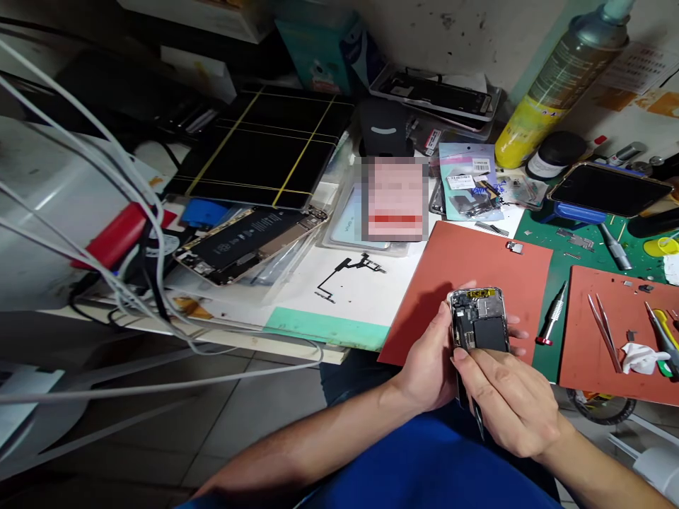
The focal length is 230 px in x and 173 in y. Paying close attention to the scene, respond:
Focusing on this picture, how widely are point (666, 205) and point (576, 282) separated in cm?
22.5

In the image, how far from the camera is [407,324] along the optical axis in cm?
27.8

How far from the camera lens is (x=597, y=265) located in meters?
0.228

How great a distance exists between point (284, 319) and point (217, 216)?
0.180 meters

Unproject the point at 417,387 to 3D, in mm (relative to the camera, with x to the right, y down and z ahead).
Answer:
(66, 161, 196)

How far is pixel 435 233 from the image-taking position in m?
0.304

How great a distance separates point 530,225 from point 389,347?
311 mm

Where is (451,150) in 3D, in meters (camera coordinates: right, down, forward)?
(0.164, -0.217, 0.317)

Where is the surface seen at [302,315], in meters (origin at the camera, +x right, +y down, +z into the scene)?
(-0.040, 0.099, 0.319)

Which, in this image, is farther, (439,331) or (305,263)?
(305,263)

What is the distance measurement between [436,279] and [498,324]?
0.352 ft

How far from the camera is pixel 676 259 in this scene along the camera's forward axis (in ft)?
0.615

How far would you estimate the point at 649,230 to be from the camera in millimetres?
209

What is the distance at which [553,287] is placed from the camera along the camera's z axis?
23.8 centimetres

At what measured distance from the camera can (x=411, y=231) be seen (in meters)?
0.294

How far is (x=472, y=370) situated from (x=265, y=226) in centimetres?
30.5

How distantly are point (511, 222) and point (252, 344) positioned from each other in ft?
1.402

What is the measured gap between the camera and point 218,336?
1.254 feet

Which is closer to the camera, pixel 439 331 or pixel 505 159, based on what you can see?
pixel 439 331

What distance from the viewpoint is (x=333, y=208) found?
1.073 ft

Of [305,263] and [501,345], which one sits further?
[305,263]
